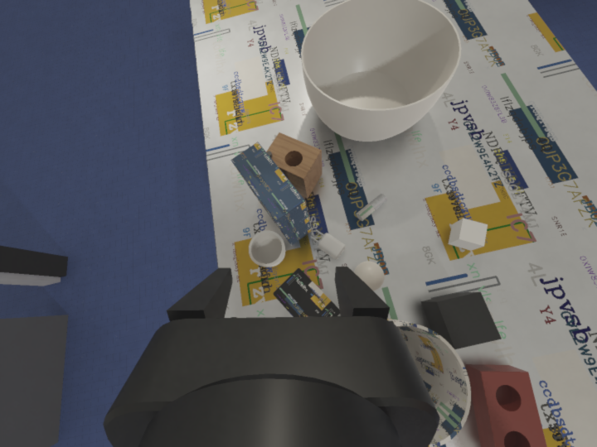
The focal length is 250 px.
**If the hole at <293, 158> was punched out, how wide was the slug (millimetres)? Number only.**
25

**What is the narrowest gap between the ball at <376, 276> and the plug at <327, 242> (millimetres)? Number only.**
28

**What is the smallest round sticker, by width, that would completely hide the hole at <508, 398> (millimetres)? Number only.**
25

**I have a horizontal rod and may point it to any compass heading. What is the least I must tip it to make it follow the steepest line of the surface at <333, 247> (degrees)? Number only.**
1

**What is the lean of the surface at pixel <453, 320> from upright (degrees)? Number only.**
90

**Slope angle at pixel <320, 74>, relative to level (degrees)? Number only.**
66

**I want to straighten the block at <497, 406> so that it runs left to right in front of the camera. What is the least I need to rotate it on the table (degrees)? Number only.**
90

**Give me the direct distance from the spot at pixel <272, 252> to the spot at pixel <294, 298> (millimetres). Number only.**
76

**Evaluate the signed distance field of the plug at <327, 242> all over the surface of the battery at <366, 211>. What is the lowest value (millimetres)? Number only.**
47

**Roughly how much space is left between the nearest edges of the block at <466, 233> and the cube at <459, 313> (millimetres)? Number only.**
63

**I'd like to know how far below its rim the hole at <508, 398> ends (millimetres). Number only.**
17

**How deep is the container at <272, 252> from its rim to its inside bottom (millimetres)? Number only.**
25

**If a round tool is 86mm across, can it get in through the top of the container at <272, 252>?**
no

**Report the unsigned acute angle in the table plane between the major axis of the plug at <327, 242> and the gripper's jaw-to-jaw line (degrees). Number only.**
38

